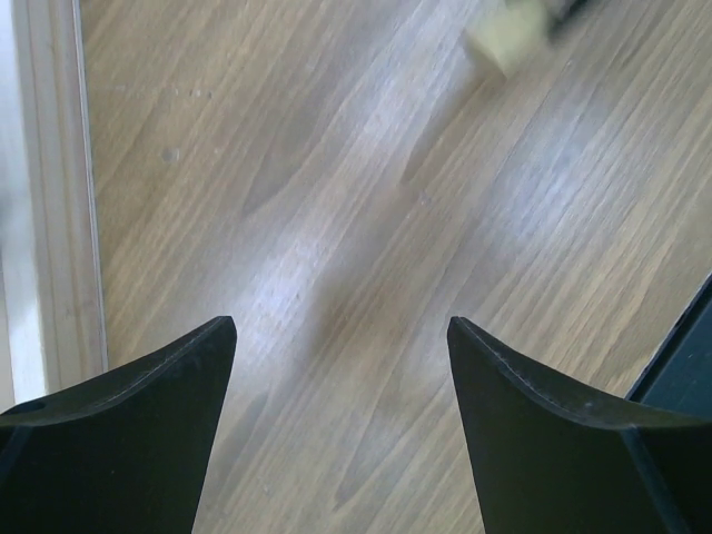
Question: How far into the scene is point <218, 96>, counting from the camera?
Answer: 0.25 meters

Question: How far into the scene is point <278, 100>, counting from the camera?
Answer: 0.25 meters

Question: How far into the scene is point <427, 67>, counting from the camera?
Answer: 0.25 meters

Question: How far into the scene is point <297, 129>, counting from the camera?
Answer: 0.25 meters

Question: How far into the scene is point <269, 467>, counting from the camera?
Answer: 0.26 meters

